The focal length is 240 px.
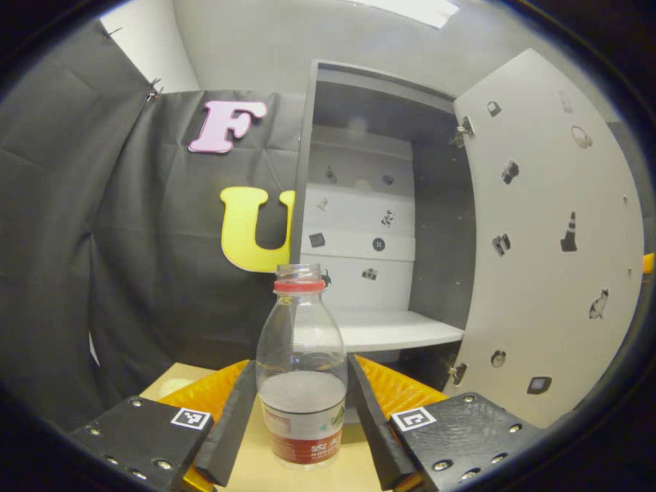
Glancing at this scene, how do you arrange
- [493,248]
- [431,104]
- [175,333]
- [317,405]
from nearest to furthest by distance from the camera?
[317,405], [493,248], [431,104], [175,333]

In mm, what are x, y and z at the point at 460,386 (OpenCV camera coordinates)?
(277, 314, 336)

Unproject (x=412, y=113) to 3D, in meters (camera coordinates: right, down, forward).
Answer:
(0.232, -0.386, 0.494)

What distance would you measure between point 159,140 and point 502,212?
1089mm

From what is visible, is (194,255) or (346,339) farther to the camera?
(194,255)

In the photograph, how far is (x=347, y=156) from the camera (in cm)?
68.1

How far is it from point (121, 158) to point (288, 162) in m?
0.671

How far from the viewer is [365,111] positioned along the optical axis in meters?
0.528

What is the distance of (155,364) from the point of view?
60.4 cm

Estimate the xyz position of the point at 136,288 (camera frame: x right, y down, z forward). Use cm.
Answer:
(-62.5, 16.3, 57.7)

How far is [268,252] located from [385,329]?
0.419 m

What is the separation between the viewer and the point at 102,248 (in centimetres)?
53.7

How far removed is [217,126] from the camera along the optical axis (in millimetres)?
746

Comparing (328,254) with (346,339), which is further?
(328,254)

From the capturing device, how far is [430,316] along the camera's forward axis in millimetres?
532

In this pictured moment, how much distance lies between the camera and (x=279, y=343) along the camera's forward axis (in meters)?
0.119

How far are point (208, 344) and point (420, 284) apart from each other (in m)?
0.683

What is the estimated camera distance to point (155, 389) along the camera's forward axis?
42.4 cm

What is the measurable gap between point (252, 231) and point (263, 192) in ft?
0.498

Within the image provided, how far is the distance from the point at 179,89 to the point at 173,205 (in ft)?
5.603

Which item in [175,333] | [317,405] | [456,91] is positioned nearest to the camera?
[317,405]

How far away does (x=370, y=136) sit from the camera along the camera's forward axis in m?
0.705

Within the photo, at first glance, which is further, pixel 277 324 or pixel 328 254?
pixel 328 254
